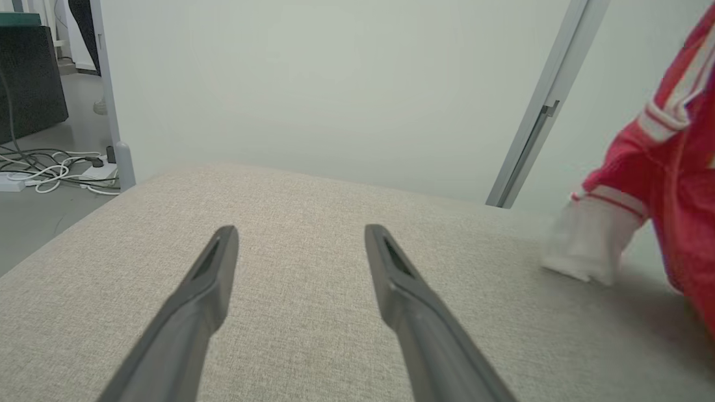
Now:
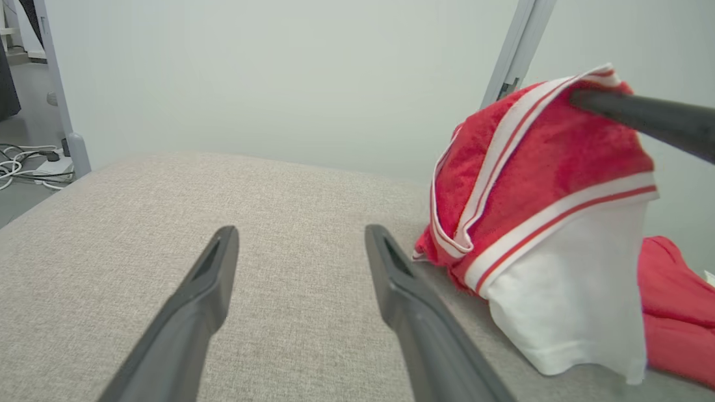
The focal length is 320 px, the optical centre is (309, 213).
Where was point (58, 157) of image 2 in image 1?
[102, 163]
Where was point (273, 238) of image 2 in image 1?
[318, 252]
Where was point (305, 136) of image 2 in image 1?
[340, 151]
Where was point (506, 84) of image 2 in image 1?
[545, 106]
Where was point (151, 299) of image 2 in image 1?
hidden
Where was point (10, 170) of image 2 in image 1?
[58, 174]
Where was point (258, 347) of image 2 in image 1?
[308, 356]
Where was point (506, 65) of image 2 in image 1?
[547, 85]
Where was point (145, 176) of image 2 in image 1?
[194, 187]
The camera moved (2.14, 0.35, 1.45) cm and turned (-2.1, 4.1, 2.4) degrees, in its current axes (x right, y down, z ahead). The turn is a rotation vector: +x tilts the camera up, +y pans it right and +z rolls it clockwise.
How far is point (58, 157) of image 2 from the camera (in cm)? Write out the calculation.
Match in image 1: (102, 163)
Lens distortion: small
Without the rotation = (102, 163) rotated by (2.1, -4.1, -2.4) degrees = (64, 158)
Disparity in x = 64 − 58 = 6 px, too small to triangulate
Estimated depth ≈ 117.2 cm
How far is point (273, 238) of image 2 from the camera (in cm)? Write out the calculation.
Match in image 1: (318, 252)
Lens distortion: small
Without the rotation = (318, 252) rotated by (2.1, -4.1, -2.4) degrees = (296, 240)
Disparity in x = 296 − 273 = 23 px
Pixels from centre = 296 − 309 = -13 px
Depth = (focal length × move right − pixels from centre × move ahead) ÷ disparity = (320 × 2.14 − (-13) × 1.45) ÷ 23 = (684.8 − (-18.85)) ÷ 23 = 703.65 ÷ 23 = 30.6 cm
